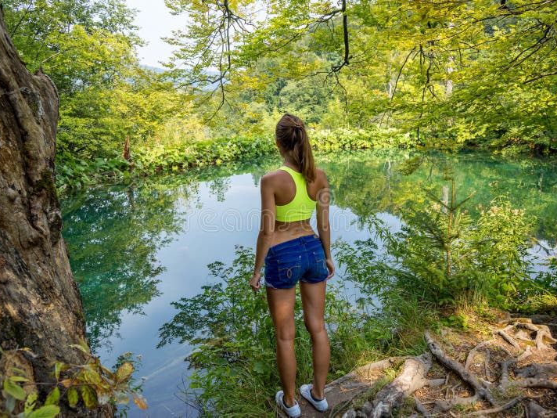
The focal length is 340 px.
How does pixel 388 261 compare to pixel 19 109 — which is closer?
pixel 19 109

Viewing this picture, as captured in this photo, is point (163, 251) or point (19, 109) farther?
point (163, 251)

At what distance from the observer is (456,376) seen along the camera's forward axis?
231 cm

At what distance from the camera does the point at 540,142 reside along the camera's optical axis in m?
13.6

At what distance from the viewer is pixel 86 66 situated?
1156 centimetres

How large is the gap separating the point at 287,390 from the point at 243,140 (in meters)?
19.0

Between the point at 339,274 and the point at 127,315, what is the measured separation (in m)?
2.81

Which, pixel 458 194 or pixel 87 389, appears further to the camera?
pixel 458 194

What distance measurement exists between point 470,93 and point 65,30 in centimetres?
1813

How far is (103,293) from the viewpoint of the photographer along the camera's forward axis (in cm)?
464

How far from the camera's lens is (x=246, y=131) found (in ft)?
23.9

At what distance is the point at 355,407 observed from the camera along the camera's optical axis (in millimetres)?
2071

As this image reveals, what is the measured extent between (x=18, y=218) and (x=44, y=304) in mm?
384

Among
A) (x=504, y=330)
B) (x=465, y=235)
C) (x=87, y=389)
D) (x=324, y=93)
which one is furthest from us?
(x=324, y=93)

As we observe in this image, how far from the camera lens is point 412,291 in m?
3.69

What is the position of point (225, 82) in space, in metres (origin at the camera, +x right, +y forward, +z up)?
(-0.94, 6.03, 2.26)

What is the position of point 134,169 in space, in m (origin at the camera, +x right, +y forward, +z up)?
(-5.88, 13.75, 1.61)

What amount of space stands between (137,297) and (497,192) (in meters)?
8.17

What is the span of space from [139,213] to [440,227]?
7.15 metres

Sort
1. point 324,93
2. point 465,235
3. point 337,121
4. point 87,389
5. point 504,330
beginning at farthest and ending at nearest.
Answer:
point 324,93 → point 337,121 → point 465,235 → point 504,330 → point 87,389

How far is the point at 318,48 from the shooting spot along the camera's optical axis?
615cm

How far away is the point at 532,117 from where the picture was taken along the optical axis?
4.03m

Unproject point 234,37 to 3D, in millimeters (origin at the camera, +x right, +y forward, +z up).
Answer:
(-729, 5567, 2816)
